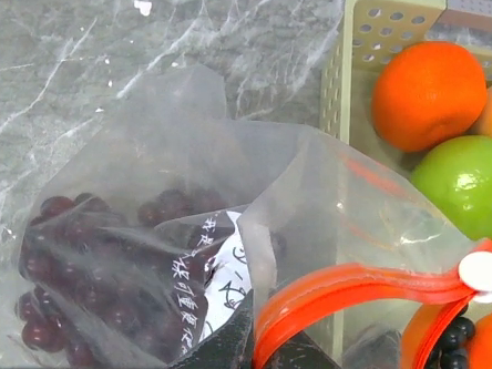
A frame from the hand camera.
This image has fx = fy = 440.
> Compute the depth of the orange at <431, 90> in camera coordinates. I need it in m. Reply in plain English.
Measured from the camera, the orange at <431, 90> is 0.275 metres away.
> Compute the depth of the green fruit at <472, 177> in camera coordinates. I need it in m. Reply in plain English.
Measured from the camera, the green fruit at <472, 177> is 0.272 metres away.
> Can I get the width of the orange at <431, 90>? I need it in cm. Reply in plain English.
From the image, the width of the orange at <431, 90> is estimated at 7.8 centimetres.
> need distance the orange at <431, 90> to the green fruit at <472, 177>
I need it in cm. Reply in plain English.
The real-world distance between the orange at <431, 90> and the green fruit at <472, 177> is approximately 6.2 centimetres.
